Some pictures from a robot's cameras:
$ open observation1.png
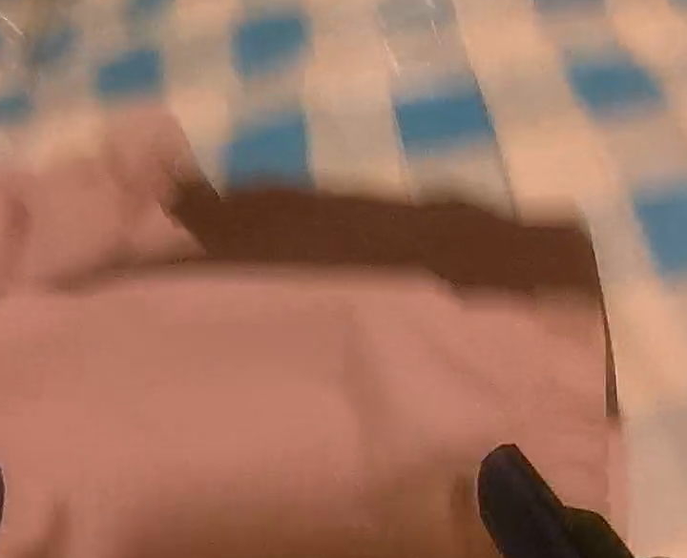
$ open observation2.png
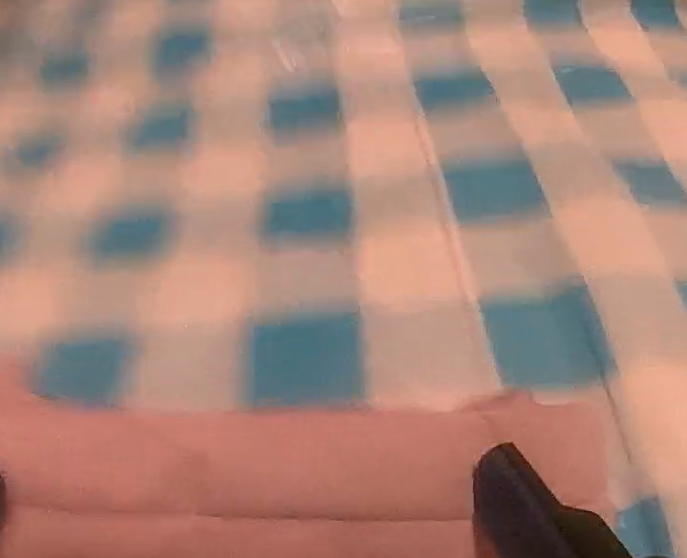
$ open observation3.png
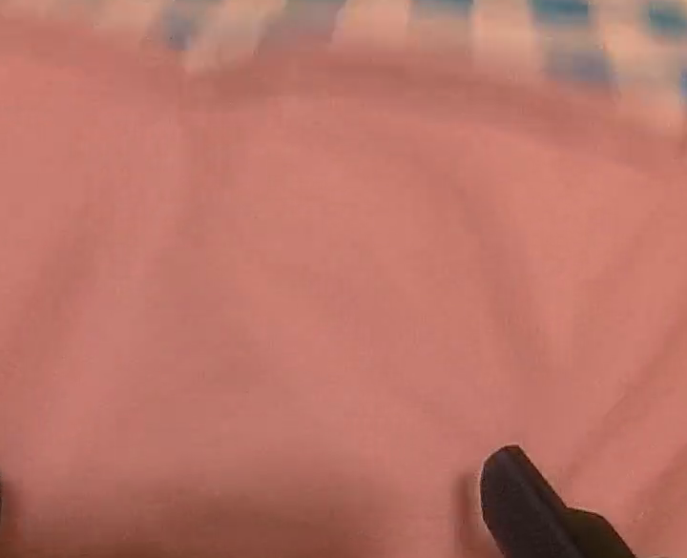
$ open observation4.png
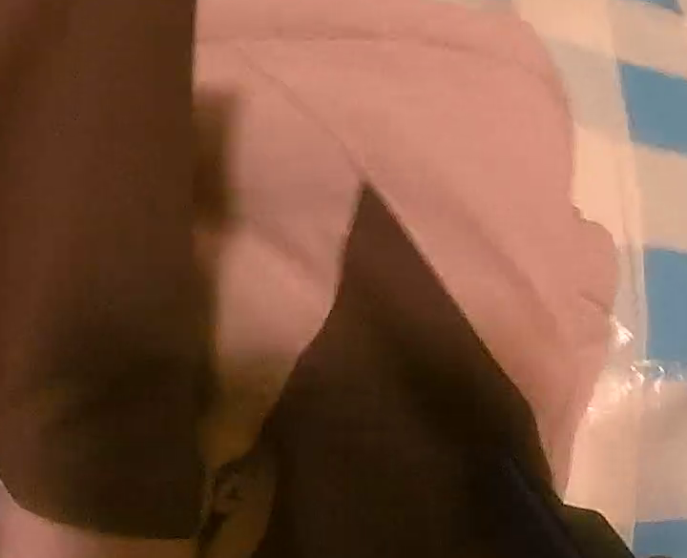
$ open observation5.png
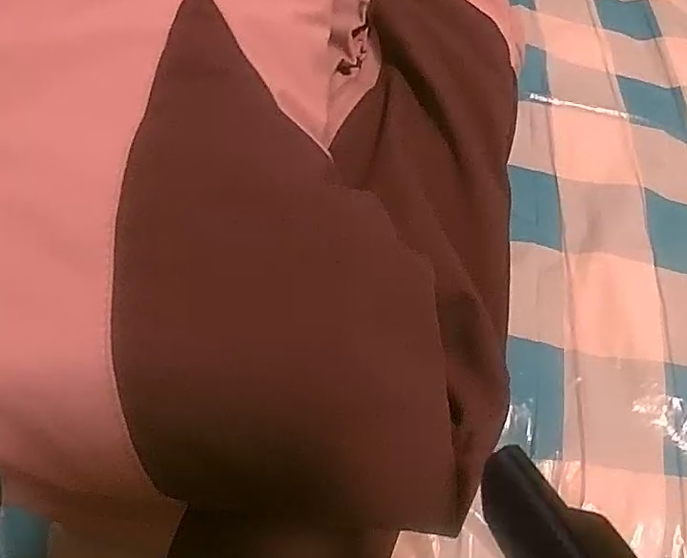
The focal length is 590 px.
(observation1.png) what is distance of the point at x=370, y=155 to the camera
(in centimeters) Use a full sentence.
Along the camera's viewing axis, the point at x=370, y=155 is 34.3 centimetres out.

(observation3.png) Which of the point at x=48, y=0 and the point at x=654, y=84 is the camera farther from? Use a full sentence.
Checking the point at x=48, y=0 against the point at x=654, y=84, the farther from the camera turns out to be the point at x=48, y=0.

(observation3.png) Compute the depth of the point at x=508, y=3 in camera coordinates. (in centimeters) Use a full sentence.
From the lens, the point at x=508, y=3 is about 48.0 centimetres away.

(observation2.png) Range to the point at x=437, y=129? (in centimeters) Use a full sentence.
Measured from the camera, the point at x=437, y=129 is 39.9 centimetres away.

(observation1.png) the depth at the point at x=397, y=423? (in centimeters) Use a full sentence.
The z-distance from the camera to the point at x=397, y=423 is 17.6 centimetres.

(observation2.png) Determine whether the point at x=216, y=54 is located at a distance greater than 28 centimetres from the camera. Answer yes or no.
Yes.

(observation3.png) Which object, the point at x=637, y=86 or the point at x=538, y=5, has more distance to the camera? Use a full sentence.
From the camera's viewpoint, the farther of the point at x=637, y=86 and the point at x=538, y=5 is the point at x=538, y=5.

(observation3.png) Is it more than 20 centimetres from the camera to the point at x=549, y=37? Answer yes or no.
Yes.

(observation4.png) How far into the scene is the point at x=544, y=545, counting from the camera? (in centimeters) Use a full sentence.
From the lens, the point at x=544, y=545 is about 8.5 centimetres away.

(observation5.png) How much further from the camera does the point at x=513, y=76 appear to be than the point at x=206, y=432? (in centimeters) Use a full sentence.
Measured from the camera, the point at x=513, y=76 sits behind the point at x=206, y=432 by 10.9 centimetres.

